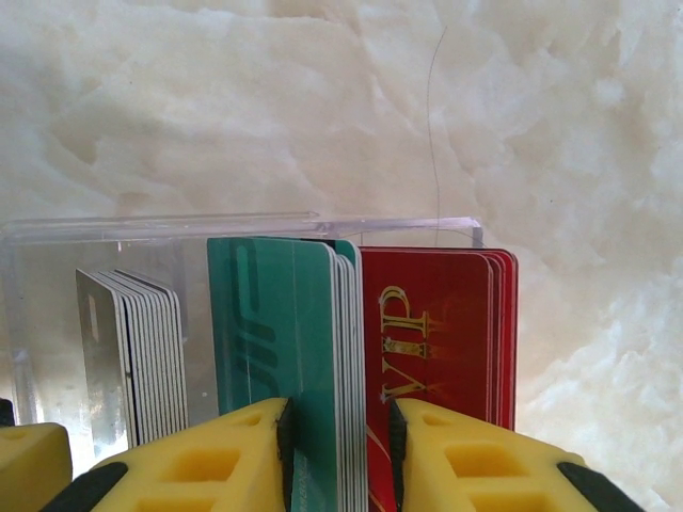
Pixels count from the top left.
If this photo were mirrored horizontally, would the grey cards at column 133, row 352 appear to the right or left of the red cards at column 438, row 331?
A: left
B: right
B
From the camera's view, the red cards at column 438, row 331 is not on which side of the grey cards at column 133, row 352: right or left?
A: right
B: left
B
